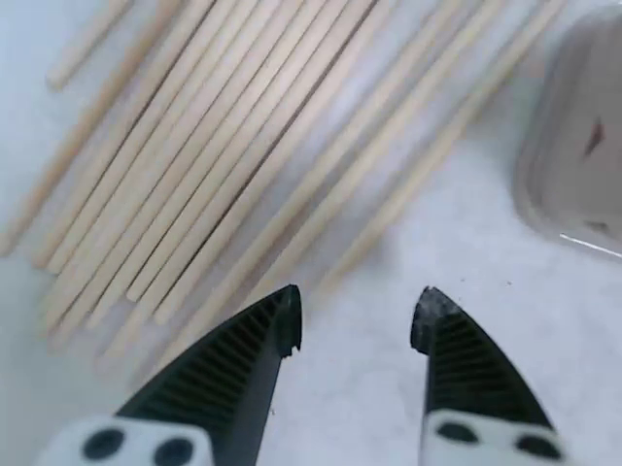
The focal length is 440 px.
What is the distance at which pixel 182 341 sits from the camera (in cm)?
15.6

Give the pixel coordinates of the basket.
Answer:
(578, 156)

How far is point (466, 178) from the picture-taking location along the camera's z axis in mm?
149

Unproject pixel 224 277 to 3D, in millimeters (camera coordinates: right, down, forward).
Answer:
(-34, 16, 156)

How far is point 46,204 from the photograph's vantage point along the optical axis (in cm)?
15.8

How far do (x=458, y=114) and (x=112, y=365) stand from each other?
151 millimetres

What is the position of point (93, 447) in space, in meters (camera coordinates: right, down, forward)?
(-0.037, 0.034, 0.070)

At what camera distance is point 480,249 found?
150mm

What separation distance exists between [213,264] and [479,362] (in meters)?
0.096

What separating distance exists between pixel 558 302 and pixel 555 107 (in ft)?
0.213

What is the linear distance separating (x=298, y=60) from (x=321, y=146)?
30 millimetres

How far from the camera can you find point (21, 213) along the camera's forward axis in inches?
6.25

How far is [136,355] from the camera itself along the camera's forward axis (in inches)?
6.20

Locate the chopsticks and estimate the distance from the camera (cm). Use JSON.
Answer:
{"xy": [234, 165], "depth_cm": 15.5}

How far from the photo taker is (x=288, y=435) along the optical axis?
0.159m

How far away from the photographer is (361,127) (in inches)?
5.98
